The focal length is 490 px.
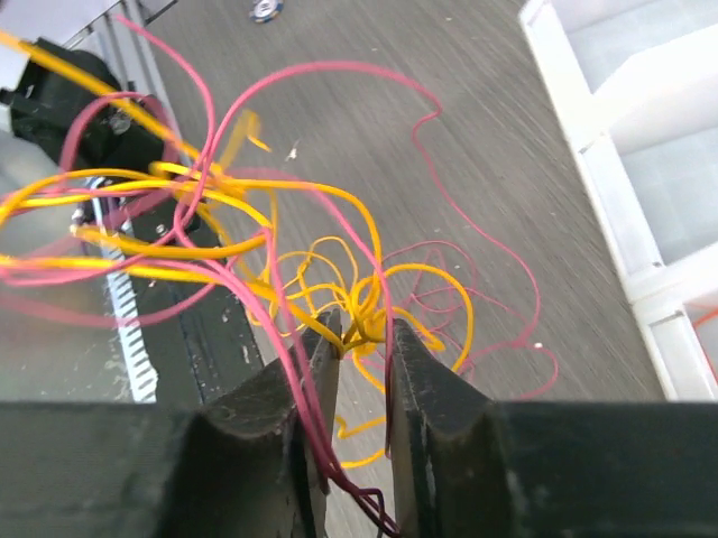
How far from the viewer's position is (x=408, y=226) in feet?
1.267

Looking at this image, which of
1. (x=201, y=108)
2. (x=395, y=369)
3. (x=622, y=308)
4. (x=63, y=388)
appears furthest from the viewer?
(x=201, y=108)

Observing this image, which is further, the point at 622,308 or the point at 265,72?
the point at 265,72

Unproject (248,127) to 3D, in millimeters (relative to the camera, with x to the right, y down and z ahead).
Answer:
(-111, -143, 491)

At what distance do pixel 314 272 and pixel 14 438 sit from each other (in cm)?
37.2

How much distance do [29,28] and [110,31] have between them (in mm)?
106

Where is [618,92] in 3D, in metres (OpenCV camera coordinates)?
(0.156, -0.106, 0.285)

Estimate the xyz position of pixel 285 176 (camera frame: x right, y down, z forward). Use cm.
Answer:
(-6.8, -8.6, 45.2)

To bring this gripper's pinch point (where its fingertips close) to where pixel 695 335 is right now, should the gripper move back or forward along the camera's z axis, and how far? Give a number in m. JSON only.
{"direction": "forward", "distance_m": 0.100}

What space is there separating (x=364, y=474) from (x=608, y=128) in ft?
0.925

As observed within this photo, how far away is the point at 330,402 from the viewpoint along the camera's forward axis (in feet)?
0.360

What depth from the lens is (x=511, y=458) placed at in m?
0.032

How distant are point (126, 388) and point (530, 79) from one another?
17.22 inches

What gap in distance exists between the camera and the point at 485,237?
36.0cm

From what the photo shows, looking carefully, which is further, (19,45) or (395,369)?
(19,45)

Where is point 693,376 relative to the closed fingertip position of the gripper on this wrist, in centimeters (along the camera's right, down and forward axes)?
(17.4, 3.9, 9.7)

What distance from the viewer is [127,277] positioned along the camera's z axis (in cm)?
48.3

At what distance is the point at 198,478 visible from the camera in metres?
0.037

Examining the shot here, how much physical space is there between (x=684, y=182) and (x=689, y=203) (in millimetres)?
16

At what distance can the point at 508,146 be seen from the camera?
1.234 feet

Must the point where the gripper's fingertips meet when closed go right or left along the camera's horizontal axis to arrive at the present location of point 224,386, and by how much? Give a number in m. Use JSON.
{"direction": "left", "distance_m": 0.111}

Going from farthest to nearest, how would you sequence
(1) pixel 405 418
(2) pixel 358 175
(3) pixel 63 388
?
(3) pixel 63 388 > (2) pixel 358 175 > (1) pixel 405 418

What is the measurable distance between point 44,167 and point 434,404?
671 mm

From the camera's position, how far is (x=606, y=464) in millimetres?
31

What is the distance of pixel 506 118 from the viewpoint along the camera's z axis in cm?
38.4

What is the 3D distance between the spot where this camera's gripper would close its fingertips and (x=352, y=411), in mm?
223
